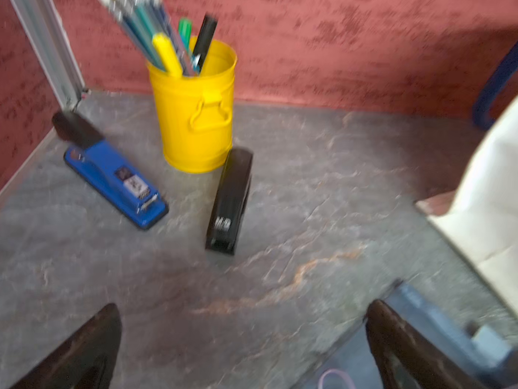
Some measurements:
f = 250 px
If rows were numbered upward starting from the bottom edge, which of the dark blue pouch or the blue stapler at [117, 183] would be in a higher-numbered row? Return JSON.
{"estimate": "the blue stapler"}
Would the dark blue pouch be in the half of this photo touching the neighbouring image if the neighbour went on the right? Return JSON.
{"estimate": "yes"}
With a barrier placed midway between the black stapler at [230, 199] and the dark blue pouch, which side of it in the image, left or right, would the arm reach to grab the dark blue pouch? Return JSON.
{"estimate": "right"}
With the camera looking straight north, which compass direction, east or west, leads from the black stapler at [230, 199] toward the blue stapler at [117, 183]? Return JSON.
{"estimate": "west"}
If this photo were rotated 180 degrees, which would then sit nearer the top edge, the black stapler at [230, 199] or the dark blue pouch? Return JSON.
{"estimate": "the dark blue pouch"}
